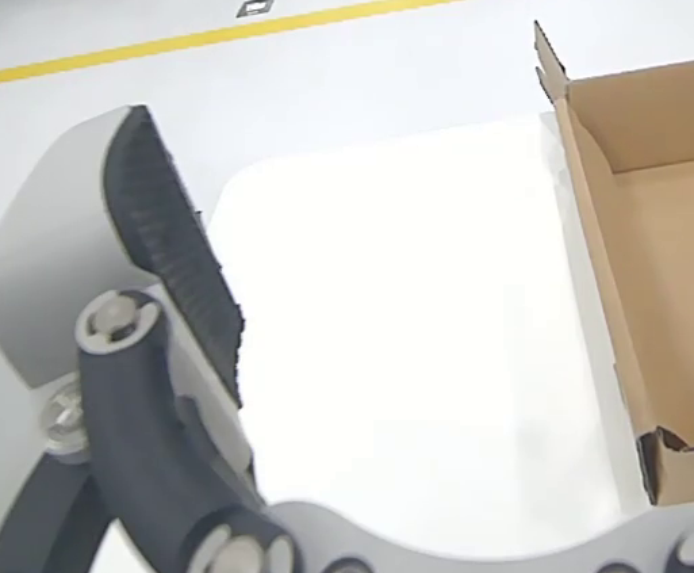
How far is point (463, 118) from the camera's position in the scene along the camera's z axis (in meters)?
1.569

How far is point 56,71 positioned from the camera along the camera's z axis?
2.386 m

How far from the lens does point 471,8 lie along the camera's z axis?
6.054 ft

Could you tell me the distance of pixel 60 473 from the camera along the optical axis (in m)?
0.095

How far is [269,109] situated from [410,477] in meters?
1.637

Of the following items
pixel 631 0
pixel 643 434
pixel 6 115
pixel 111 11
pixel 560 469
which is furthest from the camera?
pixel 111 11

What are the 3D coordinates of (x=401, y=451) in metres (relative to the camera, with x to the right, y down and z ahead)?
(0.028, 0.080, 0.342)

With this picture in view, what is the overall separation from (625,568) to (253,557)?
0.037 m

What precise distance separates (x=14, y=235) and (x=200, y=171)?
5.659 ft

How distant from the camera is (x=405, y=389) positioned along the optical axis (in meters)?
0.361

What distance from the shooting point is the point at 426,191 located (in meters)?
0.441

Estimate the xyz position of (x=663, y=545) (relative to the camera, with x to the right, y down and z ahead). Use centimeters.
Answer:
(3.2, 2.7, 6.7)

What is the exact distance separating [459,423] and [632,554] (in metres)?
0.277

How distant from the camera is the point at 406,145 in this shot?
18.79 inches

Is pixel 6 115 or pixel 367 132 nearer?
pixel 367 132

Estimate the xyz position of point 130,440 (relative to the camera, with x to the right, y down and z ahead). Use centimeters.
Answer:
(-2.4, 1.7, 8.5)

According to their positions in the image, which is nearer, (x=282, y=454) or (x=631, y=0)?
(x=282, y=454)

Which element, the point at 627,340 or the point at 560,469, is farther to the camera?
the point at 560,469

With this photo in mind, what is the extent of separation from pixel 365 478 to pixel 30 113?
2.255 m

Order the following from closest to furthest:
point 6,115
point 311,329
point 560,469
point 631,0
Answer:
point 560,469 → point 311,329 → point 631,0 → point 6,115

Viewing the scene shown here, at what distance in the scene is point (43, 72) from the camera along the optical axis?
7.870 ft

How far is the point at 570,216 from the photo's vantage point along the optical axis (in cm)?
39.4

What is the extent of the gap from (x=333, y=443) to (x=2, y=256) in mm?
273
